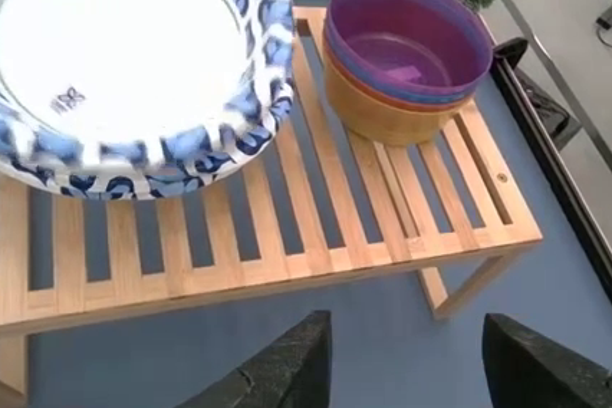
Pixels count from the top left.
### Taking the patterned dish at (117, 94) as the fixed target, in which direction, right or left, must the small purple plastic bowl at (407, 36) travel within the frame?
left

### To reach the patterned dish at (117, 94), does the gripper need to move down or up in the image?
up

